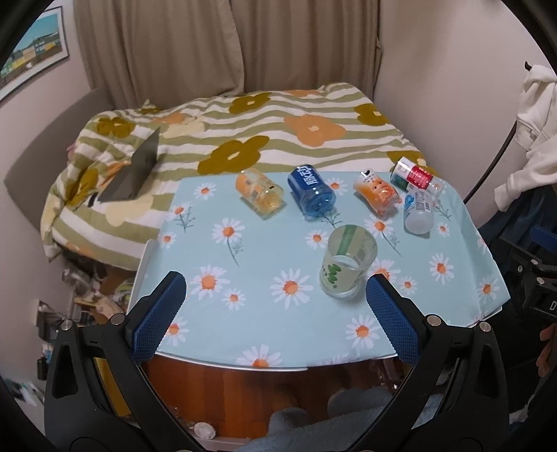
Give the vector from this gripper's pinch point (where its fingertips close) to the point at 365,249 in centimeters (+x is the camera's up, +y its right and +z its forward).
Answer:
(-1.4, 11.9, 13.7)

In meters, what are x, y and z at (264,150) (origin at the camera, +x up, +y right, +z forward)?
(0.244, -0.049, 0.808)

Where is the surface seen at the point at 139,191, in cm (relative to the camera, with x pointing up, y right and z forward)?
(8.9, -57.9, 76.5)

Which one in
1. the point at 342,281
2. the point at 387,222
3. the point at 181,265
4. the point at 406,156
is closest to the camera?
the point at 342,281

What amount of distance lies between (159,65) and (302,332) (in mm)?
1766

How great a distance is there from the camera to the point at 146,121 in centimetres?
109.9

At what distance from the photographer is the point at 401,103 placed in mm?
1031

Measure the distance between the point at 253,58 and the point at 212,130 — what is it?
0.712 metres

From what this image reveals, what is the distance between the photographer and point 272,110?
3.332ft

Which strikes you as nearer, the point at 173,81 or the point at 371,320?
the point at 371,320

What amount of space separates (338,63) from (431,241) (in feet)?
5.043

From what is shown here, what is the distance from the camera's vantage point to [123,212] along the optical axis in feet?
2.246

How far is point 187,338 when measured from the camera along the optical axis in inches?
10.34

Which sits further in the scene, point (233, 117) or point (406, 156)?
point (233, 117)

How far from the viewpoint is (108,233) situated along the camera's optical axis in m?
0.660

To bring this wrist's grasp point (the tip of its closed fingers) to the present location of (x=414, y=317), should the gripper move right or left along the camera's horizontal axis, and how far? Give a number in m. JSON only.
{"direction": "right", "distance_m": 0.056}

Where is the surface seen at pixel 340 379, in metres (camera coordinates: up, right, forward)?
(-0.759, 0.290, 0.725)

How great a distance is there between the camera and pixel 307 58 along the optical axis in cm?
123.5

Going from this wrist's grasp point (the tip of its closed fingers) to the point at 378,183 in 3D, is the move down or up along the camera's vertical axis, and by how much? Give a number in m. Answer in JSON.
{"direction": "up", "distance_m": 0.090}

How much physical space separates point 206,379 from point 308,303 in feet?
2.946

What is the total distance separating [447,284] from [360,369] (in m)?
0.757

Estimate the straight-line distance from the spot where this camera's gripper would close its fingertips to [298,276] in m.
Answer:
0.211

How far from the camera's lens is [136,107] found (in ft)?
4.320

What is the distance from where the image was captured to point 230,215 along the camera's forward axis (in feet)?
1.360

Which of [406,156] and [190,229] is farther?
[406,156]

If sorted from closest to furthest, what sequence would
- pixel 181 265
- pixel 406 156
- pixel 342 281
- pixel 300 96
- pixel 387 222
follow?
1. pixel 342 281
2. pixel 181 265
3. pixel 387 222
4. pixel 406 156
5. pixel 300 96

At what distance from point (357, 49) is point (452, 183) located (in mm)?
1127
